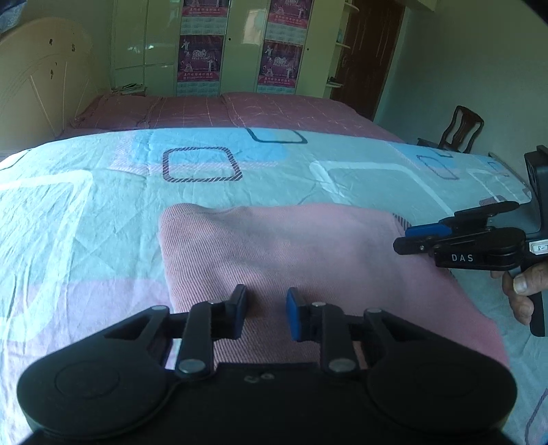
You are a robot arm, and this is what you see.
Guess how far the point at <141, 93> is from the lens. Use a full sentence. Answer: In camera coordinates, the point at <141, 93> has a depth of 169.4 centimetres.
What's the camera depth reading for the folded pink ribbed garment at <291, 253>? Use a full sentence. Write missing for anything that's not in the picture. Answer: The folded pink ribbed garment at <291, 253> sits 20.1 centimetres from the camera.
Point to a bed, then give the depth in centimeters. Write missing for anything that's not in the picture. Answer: <86, 212>, 23.1 centimetres
